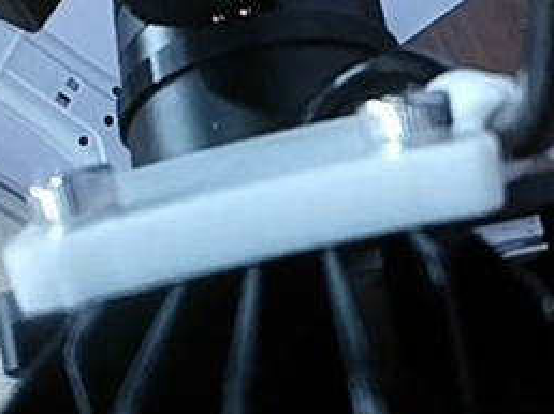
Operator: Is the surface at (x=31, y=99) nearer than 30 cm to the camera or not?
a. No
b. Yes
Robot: a.
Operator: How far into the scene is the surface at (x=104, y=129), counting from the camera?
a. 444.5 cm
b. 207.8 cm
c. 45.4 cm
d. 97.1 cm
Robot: c.
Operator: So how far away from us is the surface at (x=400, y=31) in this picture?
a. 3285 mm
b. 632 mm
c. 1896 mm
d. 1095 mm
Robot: b.
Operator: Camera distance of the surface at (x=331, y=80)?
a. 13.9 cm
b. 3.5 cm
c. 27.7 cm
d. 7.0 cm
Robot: a.
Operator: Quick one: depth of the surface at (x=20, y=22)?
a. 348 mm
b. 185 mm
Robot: b.
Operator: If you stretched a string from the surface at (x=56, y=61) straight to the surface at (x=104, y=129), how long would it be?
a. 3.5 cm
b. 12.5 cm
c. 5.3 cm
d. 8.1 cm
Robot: c.
